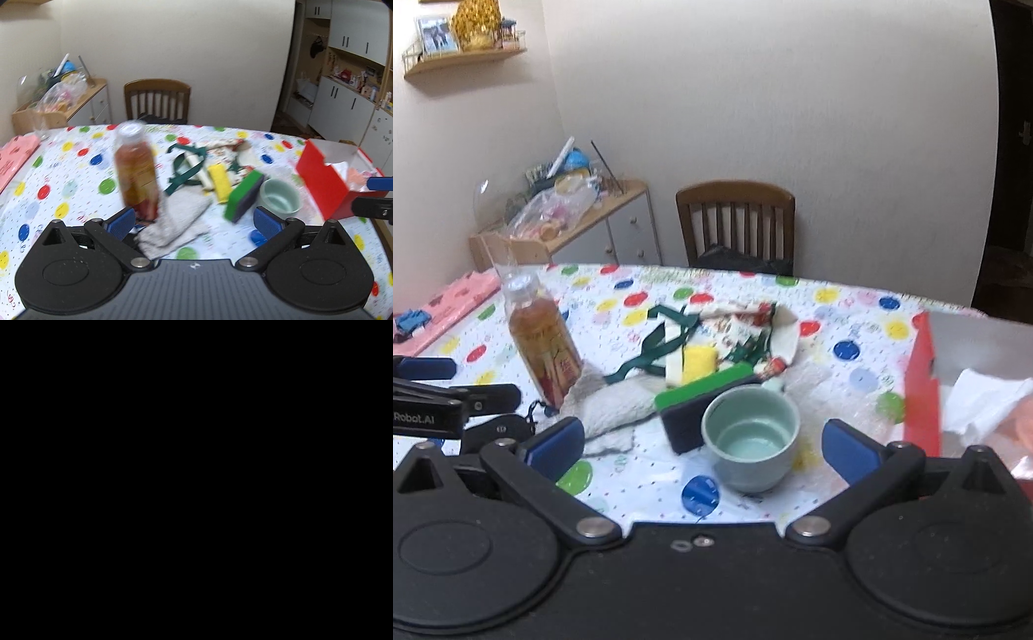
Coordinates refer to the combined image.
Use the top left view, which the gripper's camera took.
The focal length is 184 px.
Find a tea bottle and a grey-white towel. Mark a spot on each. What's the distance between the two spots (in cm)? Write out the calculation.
Tea bottle: pixel (136, 169), depth ≈ 25.0 cm
Grey-white towel: pixel (176, 219), depth ≈ 31.4 cm
Gap across the image ≈ 10.2 cm
Depth gap = 31.4 − 25.0 = 6.4 cm
Distance = √(gap across the image² + depth gap²) = √(10.2² + 6.4²) = 12.0 cm
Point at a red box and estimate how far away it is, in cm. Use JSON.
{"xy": [324, 179], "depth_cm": 36.9}
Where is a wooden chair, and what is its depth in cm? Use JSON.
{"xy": [157, 100], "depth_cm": 120.3}
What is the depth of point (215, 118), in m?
1.357
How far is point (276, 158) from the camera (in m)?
0.537
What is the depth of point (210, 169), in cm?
41.5
